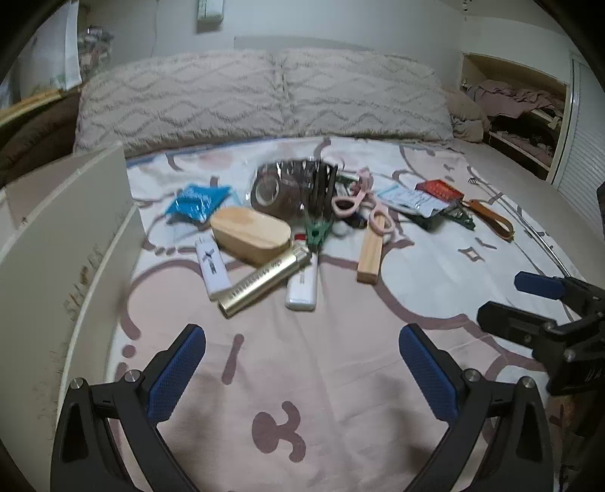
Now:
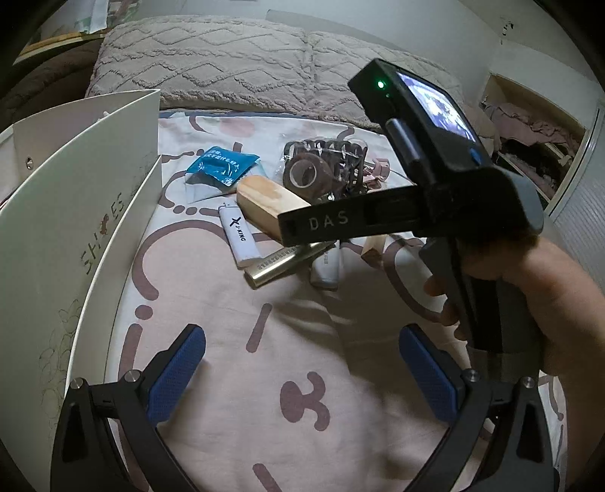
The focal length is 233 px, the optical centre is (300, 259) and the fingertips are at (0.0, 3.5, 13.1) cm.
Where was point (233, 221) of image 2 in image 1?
[206, 255]
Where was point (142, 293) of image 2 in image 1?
[127, 334]
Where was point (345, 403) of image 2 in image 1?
[323, 432]
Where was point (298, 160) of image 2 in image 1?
[261, 180]
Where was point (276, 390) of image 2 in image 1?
[248, 421]
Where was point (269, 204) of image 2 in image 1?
[241, 230]
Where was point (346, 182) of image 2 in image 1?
[314, 193]
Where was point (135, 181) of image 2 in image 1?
[112, 231]
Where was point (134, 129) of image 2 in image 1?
[104, 183]
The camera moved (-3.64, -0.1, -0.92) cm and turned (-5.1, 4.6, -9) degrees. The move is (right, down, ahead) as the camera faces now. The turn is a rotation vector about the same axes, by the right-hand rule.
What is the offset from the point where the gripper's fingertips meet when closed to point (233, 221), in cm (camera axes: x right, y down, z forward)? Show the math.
Same point in image 1: (206, 255)
Lens distortion: small
With the camera's turn undone = (206, 255) rotated by (5.1, -4.6, 9) degrees = (186, 217)
Disparity in x = 186 − 233 = -47 px
Pixels from centre = 186 − 300 = -114 px
Depth = (focal length × move right − pixels from centre × move ahead) / disparity = (233 × (-3.64) − (-114) × (-0.92)) / (-47) = (-848.12 − 104.88) / (-47) = -953 / (-47) = 20.3 cm
Right of the camera ≈ -6.0 cm
Down from the camera ≈ -3.4 cm
From the fingertips = (right, down, depth) − fingertips = (-6.0, -3.4, 20.3) − (0.0, 3.5, 13.1) = (-6.0, -6.9, 7.2) cm
If I closed now, would that point be between the fingertips? no
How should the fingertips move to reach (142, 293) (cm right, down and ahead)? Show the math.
Same point in image 1: (127, 334)
Lens distortion: too large to triangulate
Depth by eye ≈ 13.7 cm
Right of the camera ≈ -11.2 cm
Down from the camera ≈ 2.4 cm
From the fingertips = (right, down, depth) − fingertips = (-11.2, 2.4, 13.7) − (0.0, 3.5, 13.1) = (-11.2, -1.1, 0.6) cm
If I closed now, would that point be between the fingertips? no
